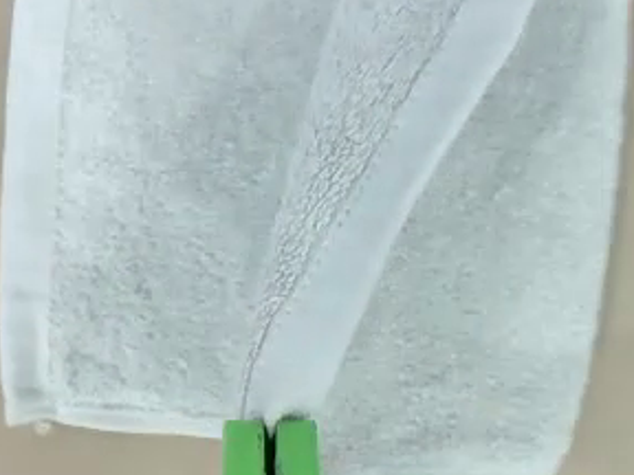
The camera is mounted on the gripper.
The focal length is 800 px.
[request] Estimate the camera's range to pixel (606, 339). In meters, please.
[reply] Approx. 0.26 meters.
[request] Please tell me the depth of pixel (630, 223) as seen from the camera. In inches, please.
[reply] Approx. 10 inches.
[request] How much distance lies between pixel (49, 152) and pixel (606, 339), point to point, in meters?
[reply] Approx. 0.19 meters.
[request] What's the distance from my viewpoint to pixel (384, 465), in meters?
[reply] Approx. 0.25 meters.
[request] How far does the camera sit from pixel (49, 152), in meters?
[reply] Approx. 0.23 meters.
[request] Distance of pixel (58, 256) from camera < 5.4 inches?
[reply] Nope.
